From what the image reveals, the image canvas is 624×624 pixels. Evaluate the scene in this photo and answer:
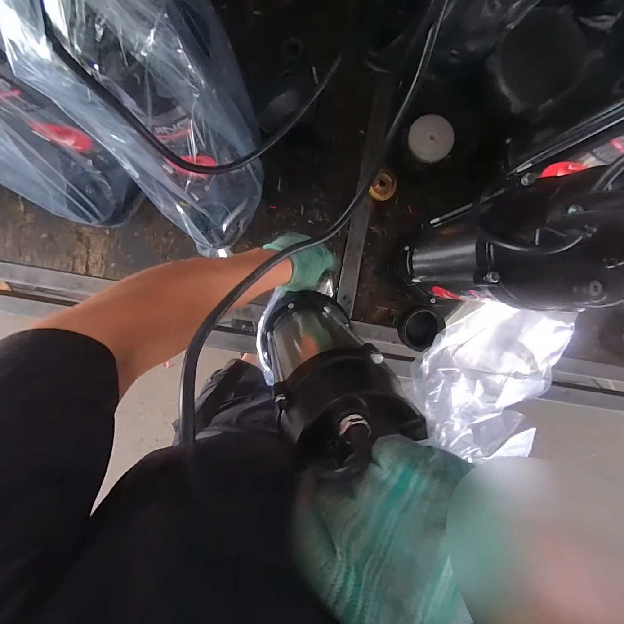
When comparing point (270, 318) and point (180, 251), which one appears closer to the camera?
point (270, 318)

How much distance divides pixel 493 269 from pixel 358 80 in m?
0.405

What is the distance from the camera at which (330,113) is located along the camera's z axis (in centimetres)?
48.6

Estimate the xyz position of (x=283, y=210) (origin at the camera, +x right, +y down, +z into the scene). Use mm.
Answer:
(-56, -194, 536)

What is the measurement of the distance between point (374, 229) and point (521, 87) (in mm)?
405

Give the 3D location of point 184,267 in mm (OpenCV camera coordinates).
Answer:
(-128, -45, 280)

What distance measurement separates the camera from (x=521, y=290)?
25.9 centimetres

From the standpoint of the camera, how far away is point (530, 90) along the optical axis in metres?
0.544

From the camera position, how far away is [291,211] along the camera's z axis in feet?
1.763

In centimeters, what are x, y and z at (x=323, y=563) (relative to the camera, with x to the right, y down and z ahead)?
(0.6, 12.9, 14.4)

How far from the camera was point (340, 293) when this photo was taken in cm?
55.7

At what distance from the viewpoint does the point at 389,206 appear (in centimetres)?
55.4

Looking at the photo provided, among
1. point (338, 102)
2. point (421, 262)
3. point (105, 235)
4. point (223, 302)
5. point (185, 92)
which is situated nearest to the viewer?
point (223, 302)

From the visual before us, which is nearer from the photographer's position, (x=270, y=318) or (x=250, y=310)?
(x=270, y=318)

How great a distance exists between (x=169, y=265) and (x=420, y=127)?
50.6cm

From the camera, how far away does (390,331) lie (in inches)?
22.59

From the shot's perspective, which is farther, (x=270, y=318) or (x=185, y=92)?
(x=270, y=318)

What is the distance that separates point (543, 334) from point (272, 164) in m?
0.643

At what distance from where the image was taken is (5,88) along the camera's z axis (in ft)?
0.866

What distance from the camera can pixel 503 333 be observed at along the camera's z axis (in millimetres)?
518

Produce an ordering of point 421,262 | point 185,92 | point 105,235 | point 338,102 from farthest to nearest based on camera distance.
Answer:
point 105,235 > point 338,102 > point 421,262 > point 185,92

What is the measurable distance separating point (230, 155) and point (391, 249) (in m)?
0.342

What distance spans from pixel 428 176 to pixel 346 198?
6.28 inches
